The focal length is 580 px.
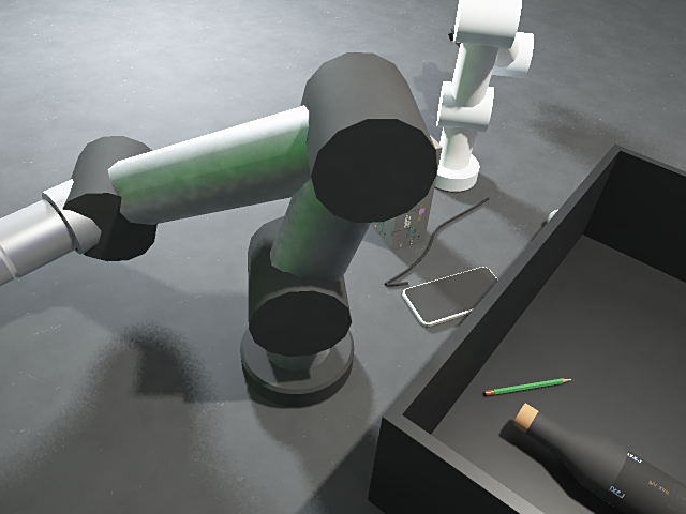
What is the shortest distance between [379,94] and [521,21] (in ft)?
4.45

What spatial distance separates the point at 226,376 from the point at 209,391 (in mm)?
28

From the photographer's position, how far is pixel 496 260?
911 millimetres

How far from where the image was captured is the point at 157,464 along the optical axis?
2.125 feet

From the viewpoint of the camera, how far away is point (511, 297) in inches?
27.06

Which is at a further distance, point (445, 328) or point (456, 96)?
point (456, 96)

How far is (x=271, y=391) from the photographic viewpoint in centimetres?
68.9

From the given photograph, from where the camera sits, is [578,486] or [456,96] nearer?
[578,486]

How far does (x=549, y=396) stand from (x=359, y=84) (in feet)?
1.55

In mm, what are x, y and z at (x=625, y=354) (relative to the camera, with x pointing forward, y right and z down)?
(783, 387, 134)

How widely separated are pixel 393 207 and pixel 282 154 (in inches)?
4.47

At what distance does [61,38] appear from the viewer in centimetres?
139.6

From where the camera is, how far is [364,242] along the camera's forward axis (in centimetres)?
92.7

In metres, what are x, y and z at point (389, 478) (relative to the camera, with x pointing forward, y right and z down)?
(0.566, 0.046, 0.216)

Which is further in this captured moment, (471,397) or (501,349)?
(501,349)

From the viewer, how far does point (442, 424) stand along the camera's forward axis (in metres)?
0.69

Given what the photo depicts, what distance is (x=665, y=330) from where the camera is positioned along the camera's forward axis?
0.82 m
